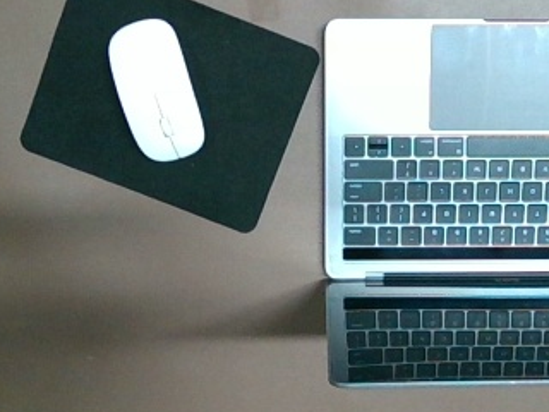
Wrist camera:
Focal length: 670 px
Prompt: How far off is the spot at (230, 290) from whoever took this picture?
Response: roughly 57.0 centimeters

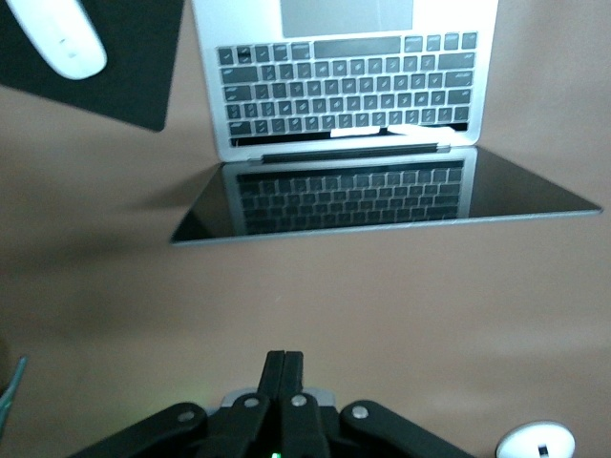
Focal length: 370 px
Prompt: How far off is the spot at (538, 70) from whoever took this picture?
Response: roughly 40.5 centimeters

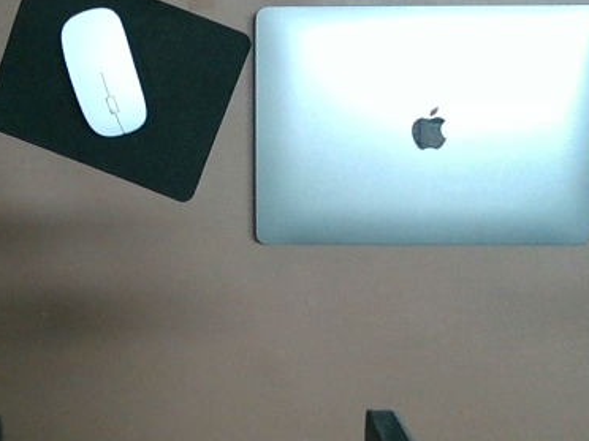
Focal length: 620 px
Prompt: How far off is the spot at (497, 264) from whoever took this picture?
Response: roughly 59.1 centimeters

